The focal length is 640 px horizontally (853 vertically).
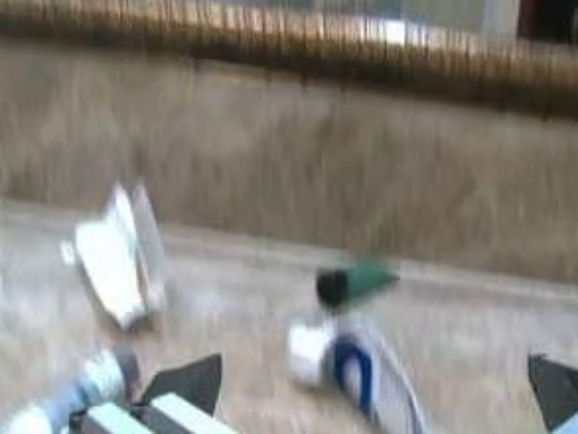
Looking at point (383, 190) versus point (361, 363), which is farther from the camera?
point (383, 190)

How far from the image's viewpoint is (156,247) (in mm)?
493

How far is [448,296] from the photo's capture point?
59.5 centimetres

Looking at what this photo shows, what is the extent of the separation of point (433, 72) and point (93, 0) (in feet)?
1.089

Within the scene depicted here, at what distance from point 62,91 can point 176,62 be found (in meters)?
0.121

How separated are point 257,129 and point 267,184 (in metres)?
0.043

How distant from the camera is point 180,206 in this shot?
669 mm

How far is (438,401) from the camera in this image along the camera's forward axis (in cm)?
44.1

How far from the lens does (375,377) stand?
0.446 meters

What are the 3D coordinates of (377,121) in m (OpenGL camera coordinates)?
(0.087, 0.071, -0.625)

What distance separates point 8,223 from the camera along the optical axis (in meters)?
0.664

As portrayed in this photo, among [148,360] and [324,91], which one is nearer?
[148,360]

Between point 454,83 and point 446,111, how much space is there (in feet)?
0.073

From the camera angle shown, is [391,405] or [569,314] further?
[569,314]

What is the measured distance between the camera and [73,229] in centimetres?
66.2

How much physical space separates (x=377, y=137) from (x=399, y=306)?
13.3cm

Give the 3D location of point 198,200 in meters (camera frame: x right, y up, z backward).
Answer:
(-0.091, 0.013, -0.665)

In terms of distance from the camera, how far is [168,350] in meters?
0.472

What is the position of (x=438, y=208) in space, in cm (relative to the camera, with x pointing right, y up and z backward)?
(14.9, 0.7, -62.9)

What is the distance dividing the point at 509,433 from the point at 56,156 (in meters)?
0.490

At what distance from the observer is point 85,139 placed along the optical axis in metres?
0.672
